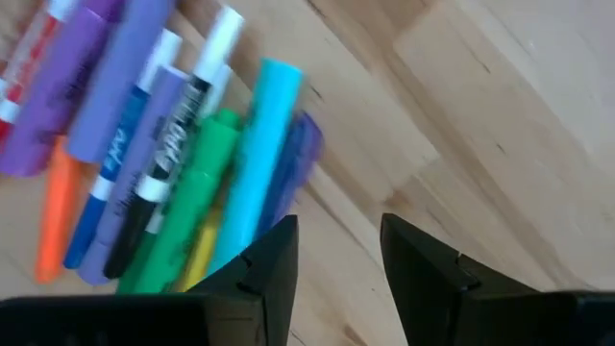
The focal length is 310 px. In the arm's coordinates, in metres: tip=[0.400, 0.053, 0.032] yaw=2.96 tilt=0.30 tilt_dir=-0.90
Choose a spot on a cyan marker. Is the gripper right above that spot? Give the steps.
Cyan marker: pixel (258, 153)
Spot straight below the gripper: (354, 199)
Offset right in the image ≈ -0.040 m
Offset up in the image ≈ 0.022 m
Image right, in the arm's axes = (cos(yaw), sin(yaw)) = (cos(2.96), sin(2.96)) = (-0.984, 0.181)
Image up, in the arm's axes = (-sin(yaw), cos(yaw)) = (-0.181, -0.984)
Move = offset right × image right + offset up × image up = -0.040 × (-0.984, 0.181) + 0.022 × (-0.181, -0.984) = (0.035, -0.029) m
Target = tip + move = (0.400, 0.053) + (0.035, -0.029) = (0.435, 0.024) m
Distance to move = √(0.035² + (-0.029)²) = 0.045 m
Lined up (within 0.02 m)? 0.045 ≥ 0.02, so no
